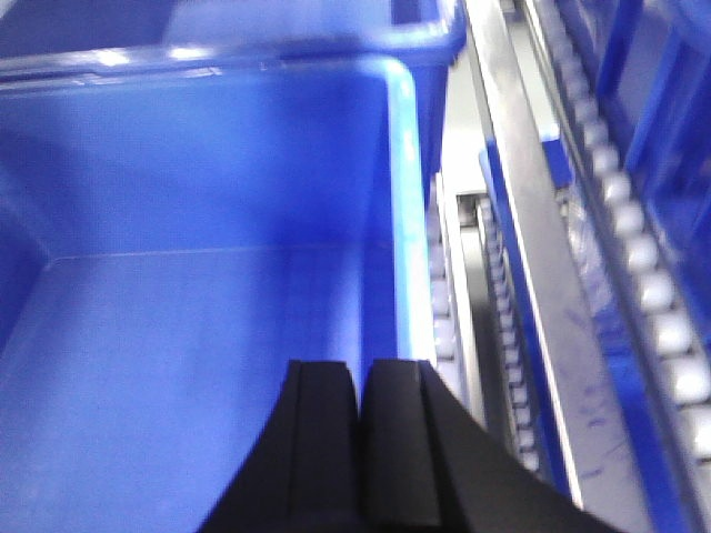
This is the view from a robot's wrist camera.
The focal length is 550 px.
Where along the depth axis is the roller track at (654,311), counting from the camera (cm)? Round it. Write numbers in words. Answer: forty centimetres
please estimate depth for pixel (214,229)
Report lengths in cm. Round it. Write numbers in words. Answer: forty-five centimetres
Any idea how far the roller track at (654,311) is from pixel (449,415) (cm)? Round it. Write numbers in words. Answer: thirty-seven centimetres
